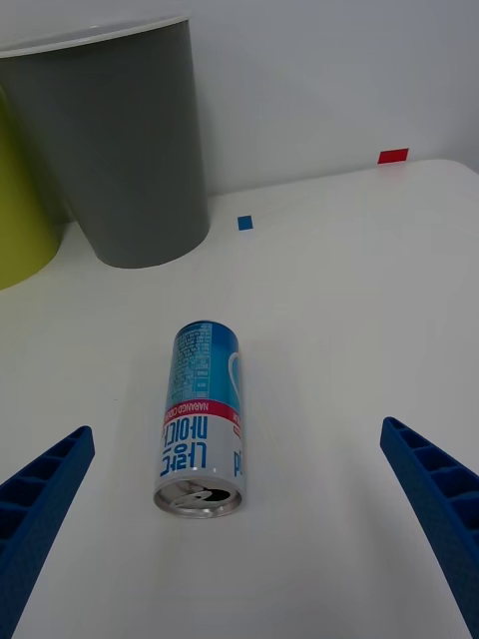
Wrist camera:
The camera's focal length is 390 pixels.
Which sits closer to the camera, the surface at x=85, y=69 or the surface at x=42, y=285, in this frame?

The surface at x=85, y=69

What distance is there between the surface at x=412, y=319 and the surface at x=85, y=69? Measure in mm.

351 millimeters

Camera-to-surface at x=464, y=221 range? Measure in mm.

458 millimeters

How far is the surface at x=293, y=145 from me, looking through this camera? Measure in mm.

573 millimeters

The surface at x=412, y=319 closer than 160 millimeters to the lens? (yes/no)

No

Would you say the surface at x=195, y=581 sits under 110 millimeters away from the camera? (yes/no)

No

